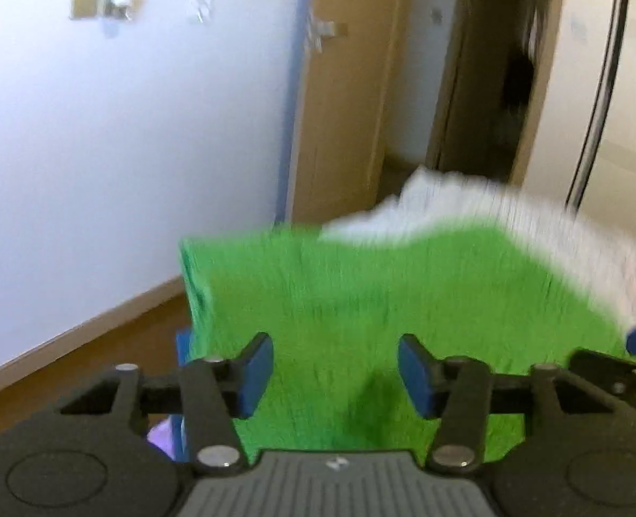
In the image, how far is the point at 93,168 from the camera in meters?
0.913

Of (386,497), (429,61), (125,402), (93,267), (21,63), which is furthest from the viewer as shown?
(429,61)

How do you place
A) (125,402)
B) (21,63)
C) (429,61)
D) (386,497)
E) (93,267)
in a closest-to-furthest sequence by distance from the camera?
(386,497) → (125,402) → (21,63) → (93,267) → (429,61)

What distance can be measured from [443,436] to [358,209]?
79.04 inches

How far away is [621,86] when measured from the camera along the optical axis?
1.299 metres

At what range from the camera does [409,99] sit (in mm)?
2784

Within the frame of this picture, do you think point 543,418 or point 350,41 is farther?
point 350,41

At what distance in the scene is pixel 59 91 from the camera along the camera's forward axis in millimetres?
735

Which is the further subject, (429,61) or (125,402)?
(429,61)

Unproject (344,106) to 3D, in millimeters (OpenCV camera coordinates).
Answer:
(106, -621, 1569)

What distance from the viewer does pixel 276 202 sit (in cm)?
159.7

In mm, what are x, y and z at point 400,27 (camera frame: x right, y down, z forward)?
(381, -1090, 1660)

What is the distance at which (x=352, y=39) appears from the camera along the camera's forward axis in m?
1.417

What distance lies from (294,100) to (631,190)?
1559mm

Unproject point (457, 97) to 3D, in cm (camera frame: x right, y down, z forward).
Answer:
(102.3, -119.4, 269.7)

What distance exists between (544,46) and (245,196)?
58.51 inches

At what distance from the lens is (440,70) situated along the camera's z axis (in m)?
2.551

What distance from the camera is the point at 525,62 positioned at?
2.595 meters

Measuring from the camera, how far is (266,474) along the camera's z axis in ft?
0.190

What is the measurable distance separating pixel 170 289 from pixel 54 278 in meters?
0.470

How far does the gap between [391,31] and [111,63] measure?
128.6 cm

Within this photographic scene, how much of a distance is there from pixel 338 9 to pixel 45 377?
1.583m

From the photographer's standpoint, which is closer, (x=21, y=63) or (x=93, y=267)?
(x=21, y=63)
